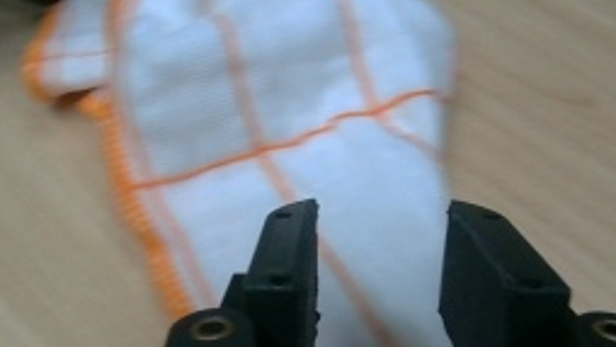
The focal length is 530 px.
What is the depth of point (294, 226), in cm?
8.9
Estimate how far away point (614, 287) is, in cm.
16.2
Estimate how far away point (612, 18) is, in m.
0.250
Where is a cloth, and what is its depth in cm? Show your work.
Position in the image: (253, 64)
Edges: (148, 258), (447, 91)
Size in the image = √((447 - 148)² + (258 - 91)²) = 342 px
Physical size ≈ 11.7 cm
Distance from the camera = focal length · physical size / size in the image = 530 · 11.7 / 342 = 18.1 cm
